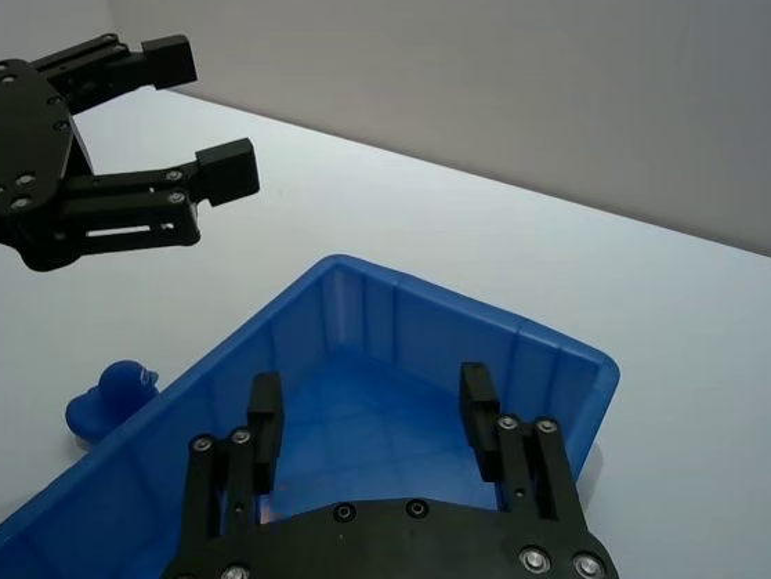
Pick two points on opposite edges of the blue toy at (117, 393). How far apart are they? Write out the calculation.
Physical span ≈ 5.4 cm
Edge pixels: (72, 430), (147, 369)
Span in pixels = √((147 − 72)² + (430 − 369)²) = 97 px
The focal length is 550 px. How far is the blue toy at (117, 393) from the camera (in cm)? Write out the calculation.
Distance from the camera = focal length × physical span / span in pixels = 550 × 5.4 / 97 = 30.6 cm
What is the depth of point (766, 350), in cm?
36.5
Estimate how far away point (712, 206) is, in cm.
45.8
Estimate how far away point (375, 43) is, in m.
0.57
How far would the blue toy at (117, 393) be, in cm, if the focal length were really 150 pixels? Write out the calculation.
Distance from the camera = focal length × physical span / span in pixels = 150 × 5.4 / 97 = 8.4 cm
